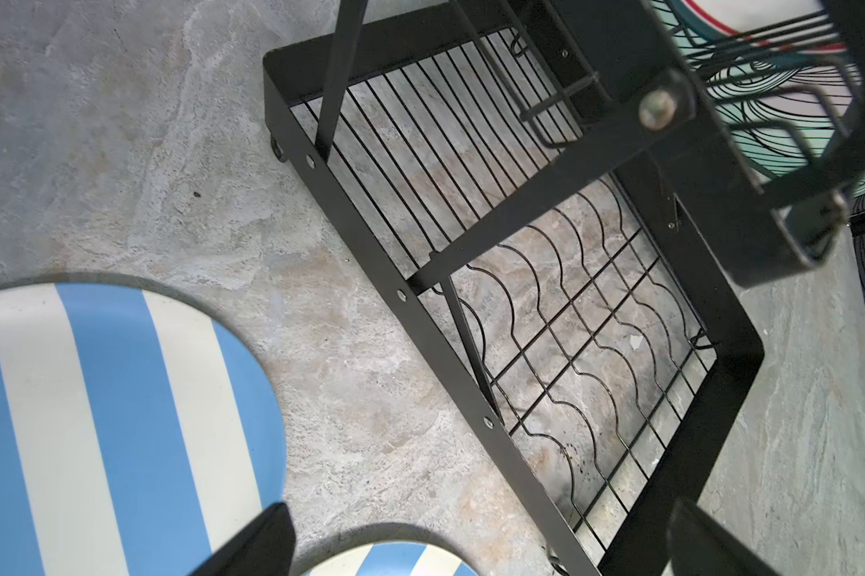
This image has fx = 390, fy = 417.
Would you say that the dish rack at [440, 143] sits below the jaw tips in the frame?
No.
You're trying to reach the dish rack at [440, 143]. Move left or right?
Left.
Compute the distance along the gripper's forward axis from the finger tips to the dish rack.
Roughly 0.294 m.
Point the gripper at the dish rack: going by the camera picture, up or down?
Up.
